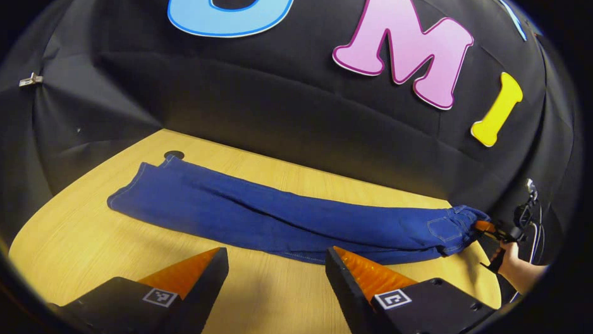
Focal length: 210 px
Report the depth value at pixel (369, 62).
36.5 cm.
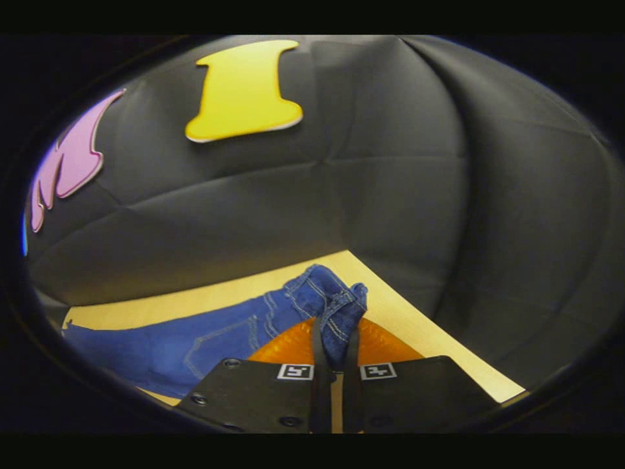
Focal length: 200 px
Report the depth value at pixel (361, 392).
4.7 cm.
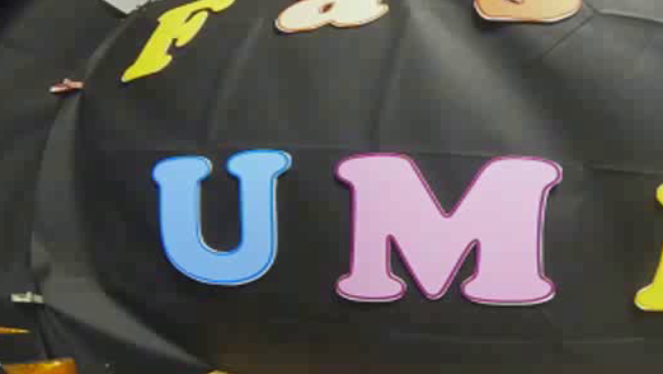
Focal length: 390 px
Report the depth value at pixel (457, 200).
55.1 cm.
